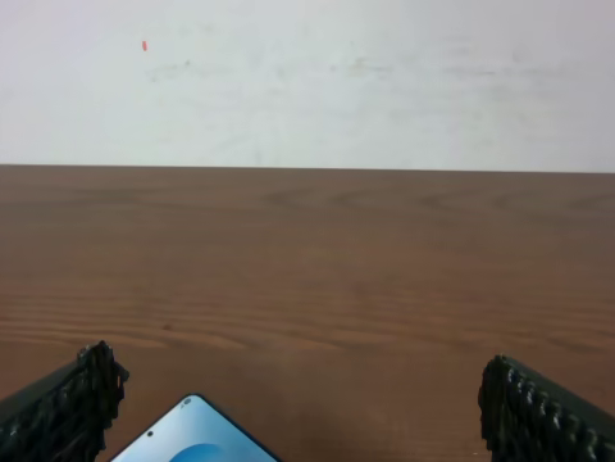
Question: what depth is the phone at
A) 5.3 inches
B) 9.8 inches
Answer: B

Question: What direction, left or right, puts the gripper in line with the phone?
A) right
B) left
Answer: B

Question: Work out whether, in its camera frame, the gripper shifts up or down to point straight at the phone.
A) down
B) up
Answer: A

